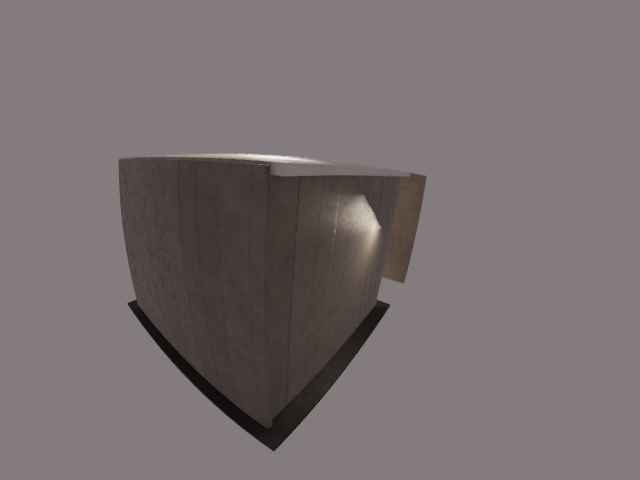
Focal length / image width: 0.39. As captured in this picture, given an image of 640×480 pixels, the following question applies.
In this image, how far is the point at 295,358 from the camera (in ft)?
7.39

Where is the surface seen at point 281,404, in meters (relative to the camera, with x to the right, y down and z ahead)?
(-0.412, 1.760, 2.268)

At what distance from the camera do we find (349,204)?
2389 mm

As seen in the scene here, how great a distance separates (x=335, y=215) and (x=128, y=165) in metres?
2.73

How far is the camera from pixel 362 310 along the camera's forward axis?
390.3 centimetres

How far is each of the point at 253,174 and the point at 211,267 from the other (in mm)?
837

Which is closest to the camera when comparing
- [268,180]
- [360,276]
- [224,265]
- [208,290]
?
[268,180]

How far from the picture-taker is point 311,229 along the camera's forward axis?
1905 millimetres

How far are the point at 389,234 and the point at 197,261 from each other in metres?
3.13

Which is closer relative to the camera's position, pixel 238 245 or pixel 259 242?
pixel 259 242

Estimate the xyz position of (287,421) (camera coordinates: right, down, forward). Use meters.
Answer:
(-0.347, 1.939, 2.183)

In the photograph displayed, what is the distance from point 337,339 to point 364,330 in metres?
0.83

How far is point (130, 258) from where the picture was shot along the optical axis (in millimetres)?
3134

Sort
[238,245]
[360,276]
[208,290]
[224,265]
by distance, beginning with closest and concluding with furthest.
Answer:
[238,245], [224,265], [208,290], [360,276]

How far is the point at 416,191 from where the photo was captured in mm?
4969

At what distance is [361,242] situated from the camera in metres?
2.97

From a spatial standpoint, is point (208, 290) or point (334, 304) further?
point (334, 304)

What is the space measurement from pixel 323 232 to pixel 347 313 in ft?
5.27

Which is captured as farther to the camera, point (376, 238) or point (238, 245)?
point (376, 238)

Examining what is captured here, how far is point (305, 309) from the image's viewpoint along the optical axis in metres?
2.16

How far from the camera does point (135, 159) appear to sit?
2298mm

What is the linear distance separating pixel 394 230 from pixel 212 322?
4.43 metres

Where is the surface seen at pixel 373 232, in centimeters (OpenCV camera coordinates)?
(71.1, -10.0, 328.6)
